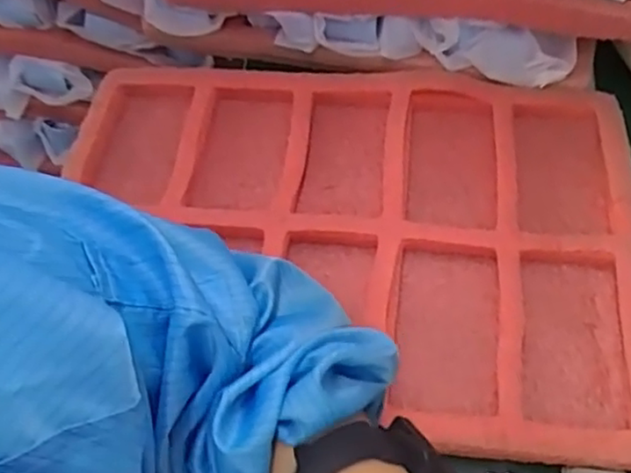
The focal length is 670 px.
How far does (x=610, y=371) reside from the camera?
0.464 m

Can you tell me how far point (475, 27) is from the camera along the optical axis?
1.904 ft

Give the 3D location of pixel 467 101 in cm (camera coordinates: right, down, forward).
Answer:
(13.6, -12.1, 59.7)

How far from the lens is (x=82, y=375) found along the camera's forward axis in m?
0.246

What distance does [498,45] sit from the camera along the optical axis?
0.586 m

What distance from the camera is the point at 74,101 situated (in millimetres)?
770

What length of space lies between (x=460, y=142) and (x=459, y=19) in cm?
10.5

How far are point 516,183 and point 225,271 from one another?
0.275 meters

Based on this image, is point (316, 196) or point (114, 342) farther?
point (316, 196)

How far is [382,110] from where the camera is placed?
1.988 feet

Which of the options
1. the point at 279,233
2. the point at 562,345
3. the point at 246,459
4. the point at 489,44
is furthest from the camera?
the point at 489,44

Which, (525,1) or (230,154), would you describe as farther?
(230,154)

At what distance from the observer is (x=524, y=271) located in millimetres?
504

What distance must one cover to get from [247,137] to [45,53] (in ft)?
0.934

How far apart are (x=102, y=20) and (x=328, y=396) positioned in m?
0.523

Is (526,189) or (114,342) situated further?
(526,189)

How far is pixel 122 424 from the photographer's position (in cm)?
25.6

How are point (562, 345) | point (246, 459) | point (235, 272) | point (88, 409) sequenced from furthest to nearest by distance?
1. point (562, 345)
2. point (235, 272)
3. point (246, 459)
4. point (88, 409)

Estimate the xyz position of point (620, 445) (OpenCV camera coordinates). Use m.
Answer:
(0.197, 0.135, 0.417)

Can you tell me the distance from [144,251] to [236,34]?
36.5 cm

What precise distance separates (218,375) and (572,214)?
0.323m

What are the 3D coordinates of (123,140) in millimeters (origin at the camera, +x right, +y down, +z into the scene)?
(-173, -87, 618)

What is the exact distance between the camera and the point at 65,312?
0.803 feet
